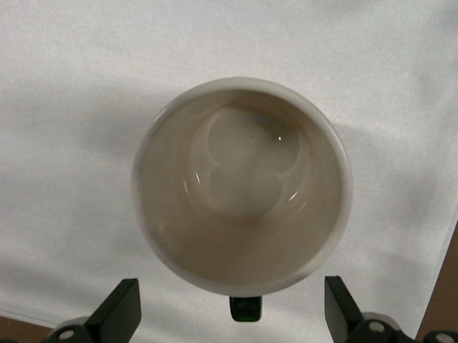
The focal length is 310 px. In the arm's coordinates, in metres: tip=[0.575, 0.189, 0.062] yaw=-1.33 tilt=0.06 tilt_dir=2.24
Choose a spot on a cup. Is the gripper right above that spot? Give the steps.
Cup: at (241, 178)
Where the gripper would land: (233, 281)
Error right in the image ≈ 0.001 m
Error up in the image ≈ 0.045 m
Image right, in the arm's axes = (cos(yaw), sin(yaw)) = (cos(-1.33), sin(-1.33)) = (0.238, -0.971)
Image up, in the arm's axes = (-sin(yaw), cos(yaw)) = (0.971, 0.238)
Move = error right · image right + error up · image up = 0.001 · (0.238, -0.971) + 0.045 · (0.971, 0.238) = (0.044, 0.010) m
New position = tip + move = (0.575, 0.189) + (0.044, 0.010) = (0.619, 0.199) m
Length of the move = √(0.044² + 0.010²) = 0.045 m
Lined up (within 0.02 m)? 0.045 ≥ 0.02, so no
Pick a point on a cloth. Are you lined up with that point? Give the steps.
Cloth: at (399, 54)
Where the gripper would land: (233, 281)
Error right in the image ≈ 0.102 m
Error up in the image ≈ 0.124 m
Image right, in the arm's axes = (cos(yaw), sin(yaw)) = (cos(-1.33), sin(-1.33)) = (0.238, -0.971)
Image up, in the arm's axes = (-sin(yaw), cos(yaw)) = (0.971, 0.238)
Move = error right · image right + error up · image up = 0.102 · (0.238, -0.971) + 0.124 · (0.971, 0.238) = (0.145, -0.070) m
New position = tip + move = (0.575, 0.189) + (0.145, -0.070) = (0.720, 0.119) m
Length of the move = √(0.145² + (-0.070)²) = 0.161 m
Lined up (within 0.02 m)? 0.161 ≥ 0.02, so no
